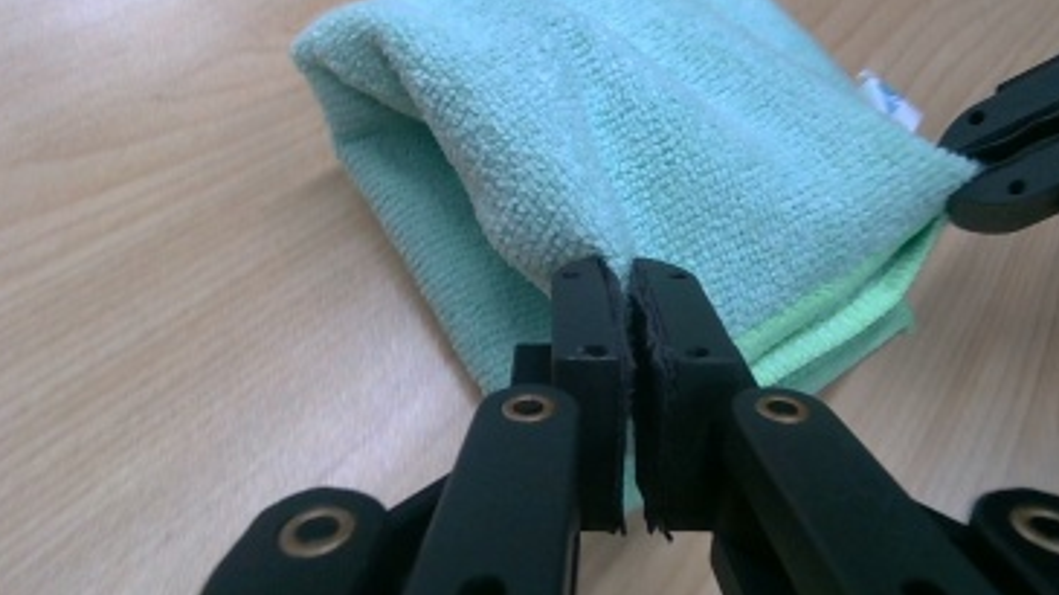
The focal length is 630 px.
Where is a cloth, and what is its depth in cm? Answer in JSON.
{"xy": [610, 114], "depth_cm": 11.9}
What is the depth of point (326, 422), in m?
0.136
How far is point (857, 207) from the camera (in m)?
0.124
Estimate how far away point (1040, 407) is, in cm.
17.3
